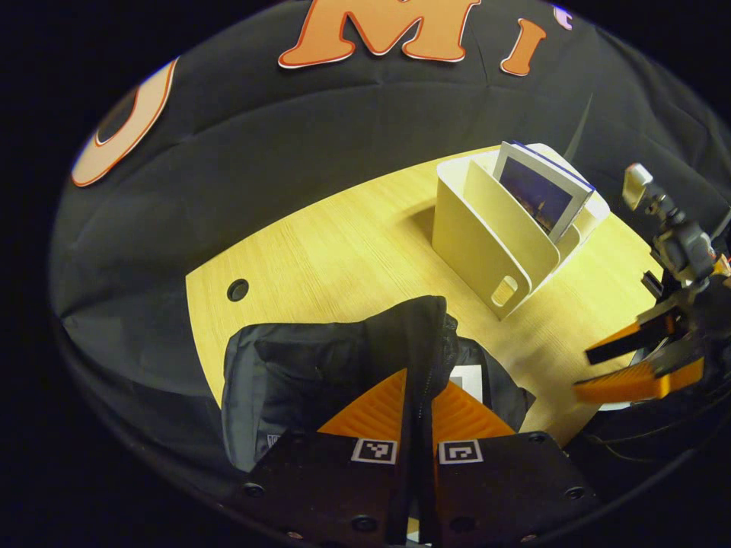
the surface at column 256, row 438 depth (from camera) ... 24 cm
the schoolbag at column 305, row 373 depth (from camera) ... 31 cm
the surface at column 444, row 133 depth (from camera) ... 54 cm
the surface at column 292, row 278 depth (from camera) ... 47 cm
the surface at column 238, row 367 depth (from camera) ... 30 cm
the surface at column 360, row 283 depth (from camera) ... 44 cm
